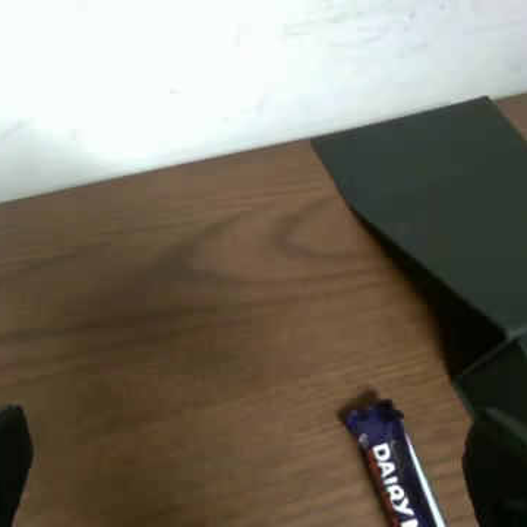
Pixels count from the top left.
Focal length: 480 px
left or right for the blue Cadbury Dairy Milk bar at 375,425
right
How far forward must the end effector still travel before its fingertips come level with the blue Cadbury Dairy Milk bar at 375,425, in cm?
approx. 15.2 centimetres
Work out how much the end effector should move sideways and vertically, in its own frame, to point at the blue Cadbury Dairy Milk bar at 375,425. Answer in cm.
8.2 centimetres right, 14.9 centimetres down
